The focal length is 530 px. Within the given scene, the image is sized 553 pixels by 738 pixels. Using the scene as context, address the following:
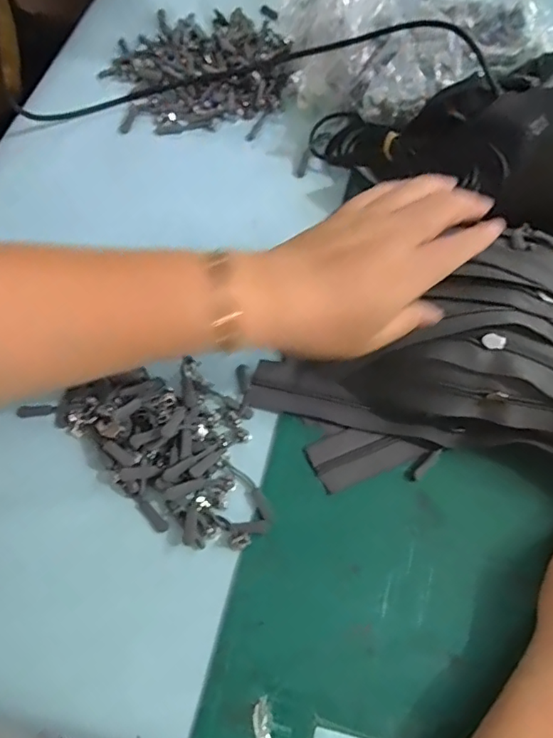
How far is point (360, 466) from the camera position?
0.38 m

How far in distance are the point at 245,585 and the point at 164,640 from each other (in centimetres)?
6.1

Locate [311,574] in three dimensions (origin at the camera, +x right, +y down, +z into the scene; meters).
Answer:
(0.023, 0.136, 0.343)

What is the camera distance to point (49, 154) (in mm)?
508

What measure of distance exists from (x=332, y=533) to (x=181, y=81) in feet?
1.53

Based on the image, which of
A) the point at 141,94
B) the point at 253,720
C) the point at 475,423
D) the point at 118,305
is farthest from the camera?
the point at 141,94

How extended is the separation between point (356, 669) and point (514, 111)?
0.43 m

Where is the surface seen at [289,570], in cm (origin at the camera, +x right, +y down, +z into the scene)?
(0.8, 13.4, 34.4)

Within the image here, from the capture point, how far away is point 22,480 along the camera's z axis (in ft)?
1.21

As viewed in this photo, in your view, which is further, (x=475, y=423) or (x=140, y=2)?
(x=140, y=2)

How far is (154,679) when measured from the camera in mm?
311

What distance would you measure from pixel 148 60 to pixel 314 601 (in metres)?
0.54

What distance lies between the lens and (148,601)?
334 mm

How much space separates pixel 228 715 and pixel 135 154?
18.89 inches

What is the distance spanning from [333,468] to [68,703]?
0.737ft

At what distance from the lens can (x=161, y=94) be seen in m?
0.55

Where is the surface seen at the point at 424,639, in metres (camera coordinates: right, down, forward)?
(0.094, 0.172, 0.328)

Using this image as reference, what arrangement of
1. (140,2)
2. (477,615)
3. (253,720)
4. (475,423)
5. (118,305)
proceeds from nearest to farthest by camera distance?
1. (118,305)
2. (253,720)
3. (477,615)
4. (475,423)
5. (140,2)

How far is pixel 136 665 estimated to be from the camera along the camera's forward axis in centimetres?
31.4

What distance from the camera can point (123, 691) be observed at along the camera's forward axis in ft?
1.01

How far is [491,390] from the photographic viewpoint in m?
0.35

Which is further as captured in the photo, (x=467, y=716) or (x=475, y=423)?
(x=475, y=423)

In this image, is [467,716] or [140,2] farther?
[140,2]
